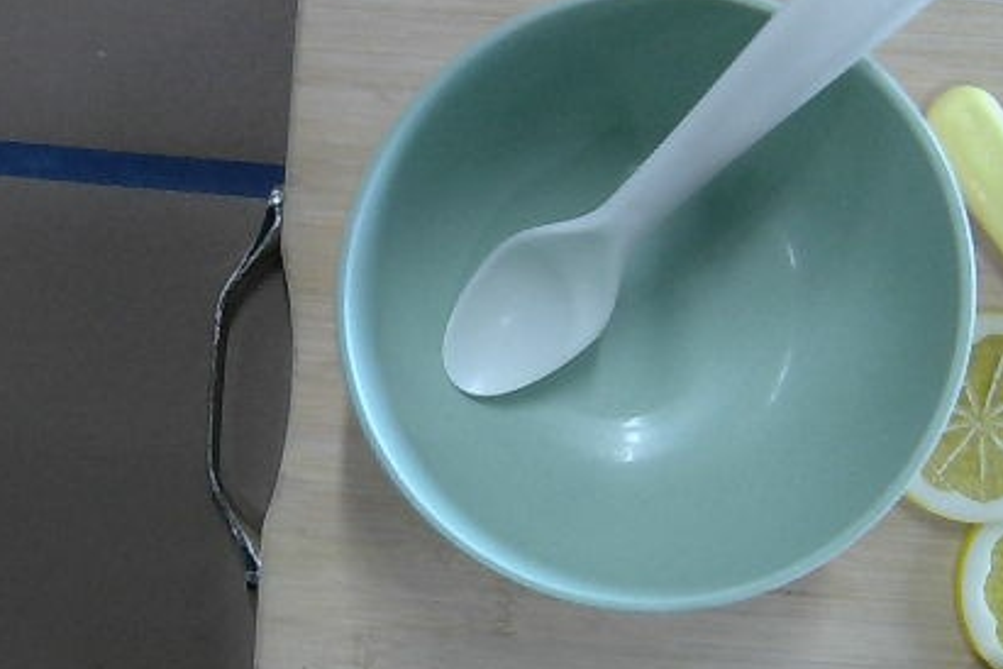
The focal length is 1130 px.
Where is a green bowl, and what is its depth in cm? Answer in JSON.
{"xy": [760, 401], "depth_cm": 28.7}
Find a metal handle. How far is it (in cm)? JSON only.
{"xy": [259, 260], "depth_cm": 33.2}
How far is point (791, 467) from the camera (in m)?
0.273
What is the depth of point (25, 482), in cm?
34.1
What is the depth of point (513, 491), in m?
0.283
